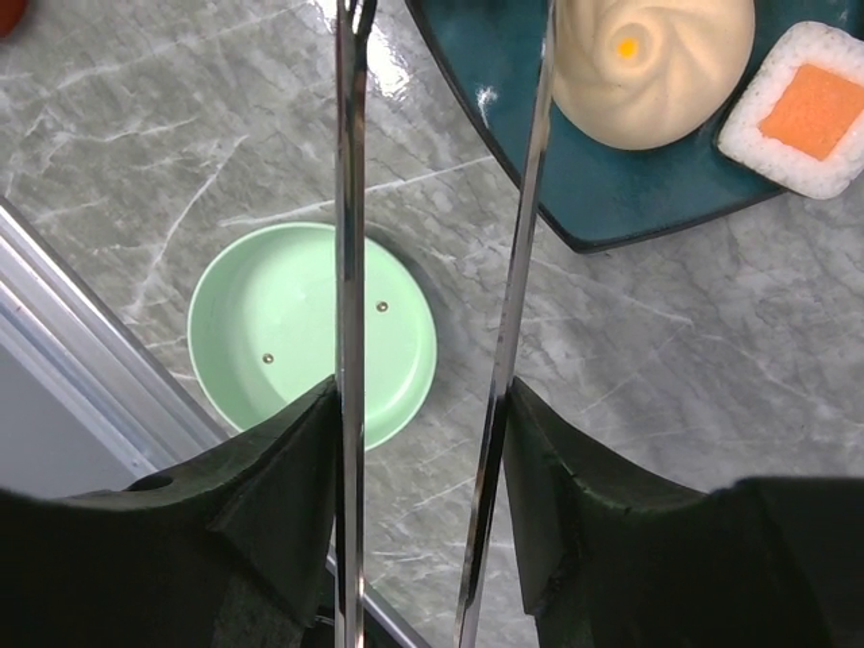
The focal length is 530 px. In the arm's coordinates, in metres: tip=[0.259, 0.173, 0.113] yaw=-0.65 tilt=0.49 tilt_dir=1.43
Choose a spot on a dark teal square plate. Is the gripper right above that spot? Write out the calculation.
Dark teal square plate: at (608, 196)
Where the gripper would land: (489, 265)
Error right in the picture: about 0.046 m
Error up in the picture: about 0.039 m
Picture right, in the arm's axes = (cos(yaw), sin(yaw)) = (cos(-0.65), sin(-0.65)) = (0.796, -0.605)
Picture up, in the arm's axes = (-sin(yaw), cos(yaw)) = (0.605, 0.796)
Move = error right * picture right + error up * picture up = 0.046 * (0.796, -0.605) + 0.039 * (0.605, 0.796) = (0.060, 0.003) m
Goal = tip + move = (0.259, 0.173) + (0.060, 0.003) = (0.319, 0.176) m
Distance to move = sqrt(0.060^2 + 0.003^2) = 0.060 m
Lined up (within 0.02 m)? 0.060 >= 0.02, so no
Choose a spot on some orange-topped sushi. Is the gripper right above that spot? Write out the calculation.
Orange-topped sushi: at (793, 128)
Where the gripper would land: (489, 265)
Error right in the picture: about 0.095 m
Error up in the picture: about 0.065 m
Picture right, in the arm's axes = (cos(yaw), sin(yaw)) = (cos(-0.65), sin(-0.65)) = (0.796, -0.605)
Picture up, in the arm's axes = (-sin(yaw), cos(yaw)) = (0.605, 0.796)
Move = error right * picture right + error up * picture up = 0.095 * (0.796, -0.605) + 0.065 * (0.605, 0.796) = (0.115, -0.006) m
Goal = tip + move = (0.259, 0.173) + (0.115, -0.006) = (0.374, 0.167) m
Distance to move = sqrt(0.115^2 + (-0.006)^2) = 0.115 m
Lined up (within 0.02 m)? 0.115 >= 0.02, so no
